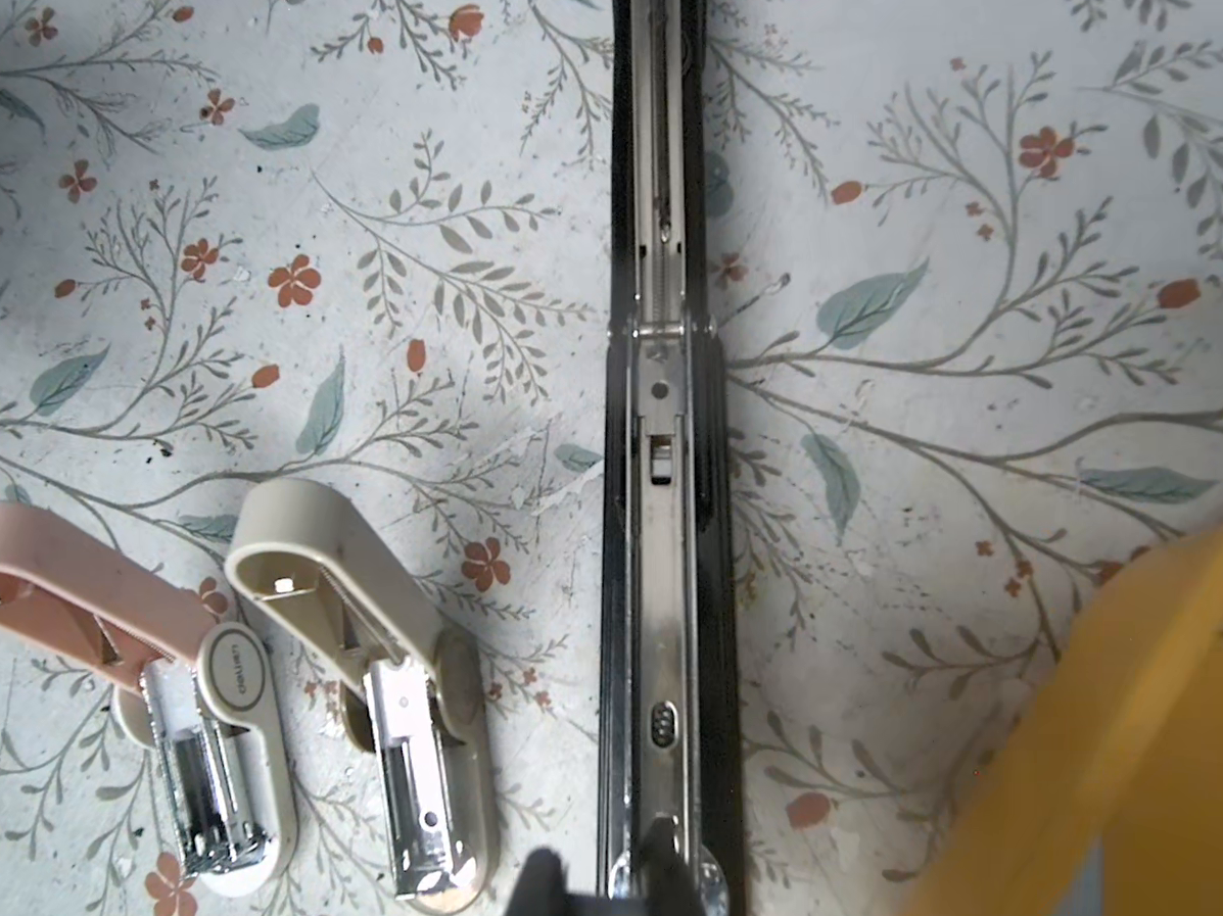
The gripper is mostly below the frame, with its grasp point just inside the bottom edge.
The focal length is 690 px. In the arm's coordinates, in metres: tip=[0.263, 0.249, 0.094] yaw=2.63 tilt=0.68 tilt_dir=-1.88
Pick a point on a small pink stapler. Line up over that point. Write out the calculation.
Small pink stapler: pixel (21, 571)
Spot straight below the gripper: (601, 890)
Error right in the picture ≈ -0.121 m
Error up in the picture ≈ 0.046 m
Picture right, in the arm's axes = (cos(yaw), sin(yaw)) = (cos(2.63), sin(2.63)) = (-0.872, 0.490)
Picture up, in the arm's axes = (-sin(yaw), cos(yaw)) = (-0.490, -0.872)
Move = error right * picture right + error up * picture up = -0.121 * (-0.872, 0.490) + 0.046 * (-0.490, -0.872) = (0.083, -0.099) m
New position = tip + move = (0.263, 0.249) + (0.083, -0.099) = (0.346, 0.150) m
Distance to move = sqrt(0.083^2 + (-0.099)^2) = 0.129 m
Lined up to begin with (within 0.02 m)? 0.129 >= 0.02, so no
